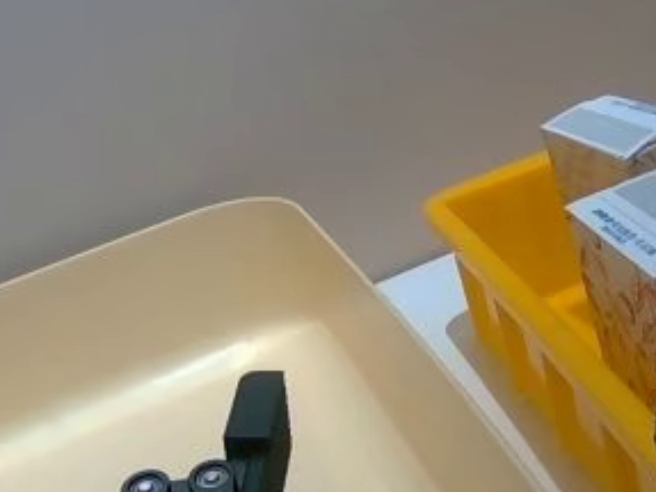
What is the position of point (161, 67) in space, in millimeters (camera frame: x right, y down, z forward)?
(-80, -87, 449)

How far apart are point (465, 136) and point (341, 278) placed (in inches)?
6.08

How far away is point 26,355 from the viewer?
0.461 meters

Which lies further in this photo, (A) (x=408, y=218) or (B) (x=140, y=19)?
(A) (x=408, y=218)

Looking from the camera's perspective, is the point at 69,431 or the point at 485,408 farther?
the point at 69,431

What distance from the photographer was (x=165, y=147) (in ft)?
1.519

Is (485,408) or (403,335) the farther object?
(485,408)

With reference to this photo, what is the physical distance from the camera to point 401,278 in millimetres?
518

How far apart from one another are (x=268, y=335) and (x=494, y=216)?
0.456ft

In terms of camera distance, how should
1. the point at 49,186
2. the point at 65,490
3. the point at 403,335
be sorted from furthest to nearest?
1. the point at 49,186
2. the point at 65,490
3. the point at 403,335

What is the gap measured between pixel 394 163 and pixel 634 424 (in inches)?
11.13

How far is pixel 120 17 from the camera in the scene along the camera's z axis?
43.6 centimetres

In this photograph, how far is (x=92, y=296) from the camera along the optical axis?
46.1 centimetres

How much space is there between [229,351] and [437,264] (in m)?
0.128

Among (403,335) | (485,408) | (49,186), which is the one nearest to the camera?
(403,335)

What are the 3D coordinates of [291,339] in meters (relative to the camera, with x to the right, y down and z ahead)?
(-0.018, 0.048, 0.470)

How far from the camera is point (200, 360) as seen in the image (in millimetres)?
478

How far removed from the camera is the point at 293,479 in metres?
0.372

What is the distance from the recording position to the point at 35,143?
0.447 metres

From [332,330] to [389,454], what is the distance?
9.7 cm

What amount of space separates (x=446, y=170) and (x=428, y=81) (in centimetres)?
5.3

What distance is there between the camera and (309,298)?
46.5 centimetres

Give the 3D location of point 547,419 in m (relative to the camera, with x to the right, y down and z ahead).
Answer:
(0.087, 0.069, 0.349)
